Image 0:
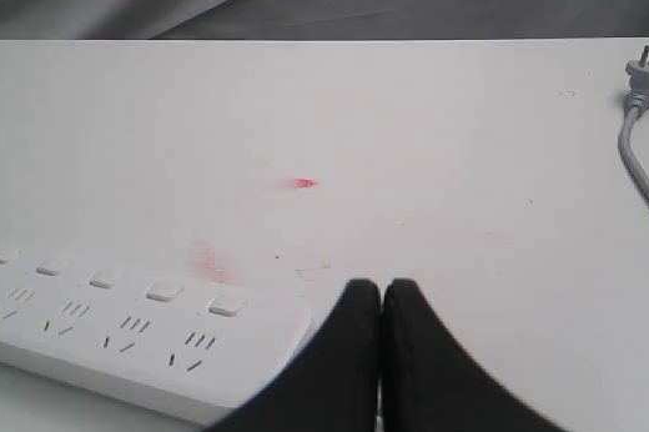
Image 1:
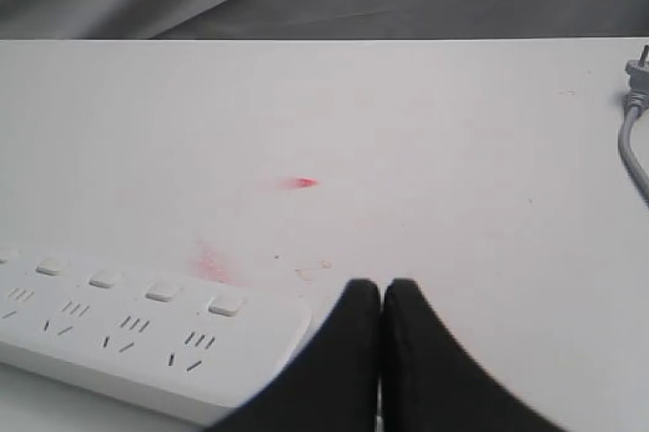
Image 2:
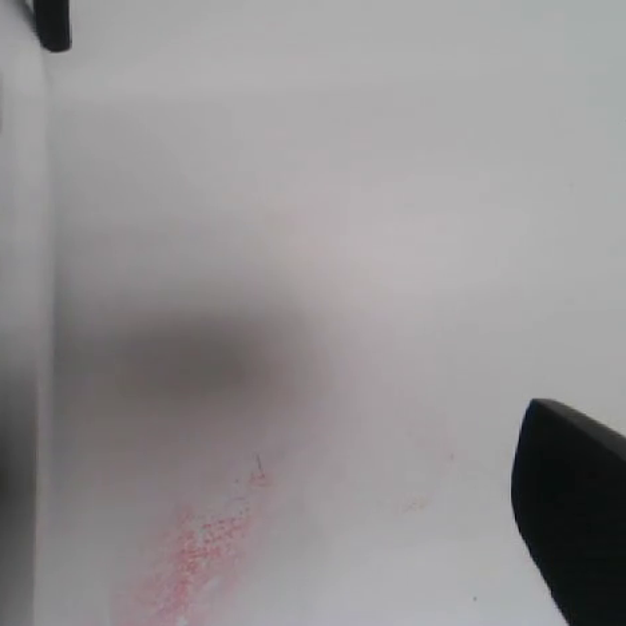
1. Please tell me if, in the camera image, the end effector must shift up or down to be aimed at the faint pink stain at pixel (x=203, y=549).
Down
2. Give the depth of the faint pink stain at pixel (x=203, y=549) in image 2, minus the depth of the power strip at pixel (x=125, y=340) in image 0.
-6.3 in
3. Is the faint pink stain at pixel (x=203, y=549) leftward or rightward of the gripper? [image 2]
Left
